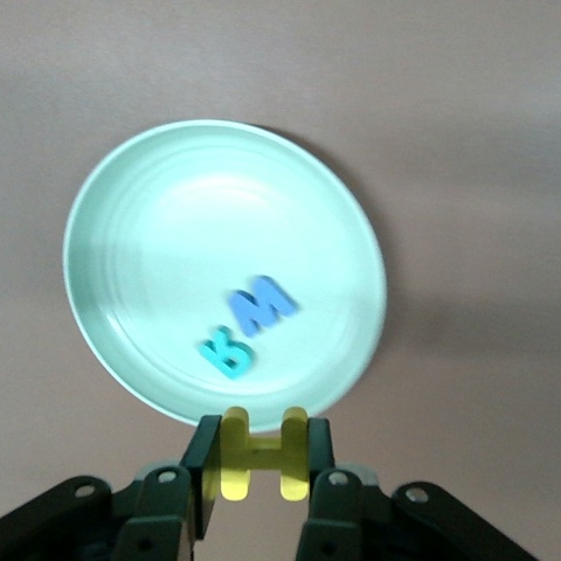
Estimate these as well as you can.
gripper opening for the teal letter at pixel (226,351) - 3 cm
